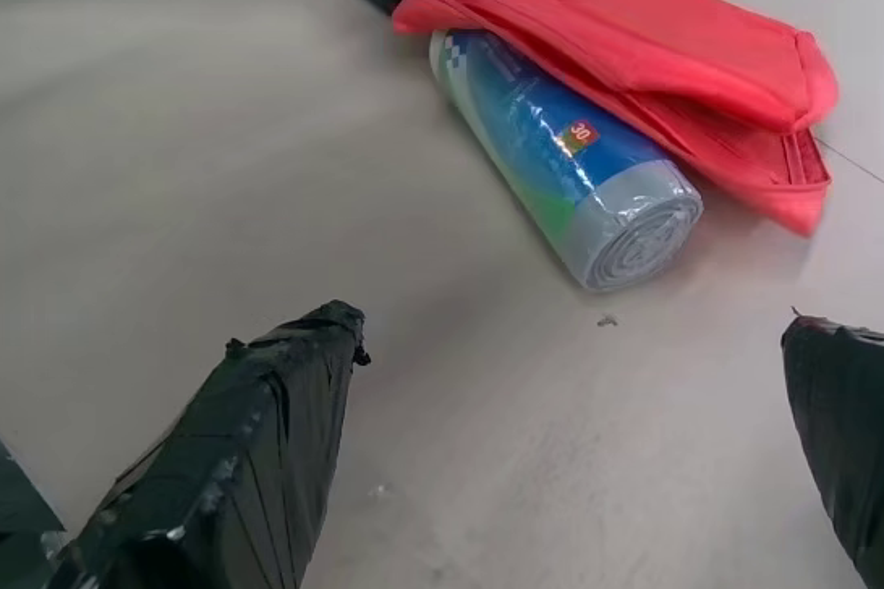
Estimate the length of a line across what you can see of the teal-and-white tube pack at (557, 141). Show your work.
Physical span ≈ 12.9 cm
Endpoints: (467, 33), (662, 268)
Span in the image = √((662 - 467)² + (268 - 33)²) = 305 px
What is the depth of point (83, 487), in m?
0.180
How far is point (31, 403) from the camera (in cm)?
19.1
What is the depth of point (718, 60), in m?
0.262
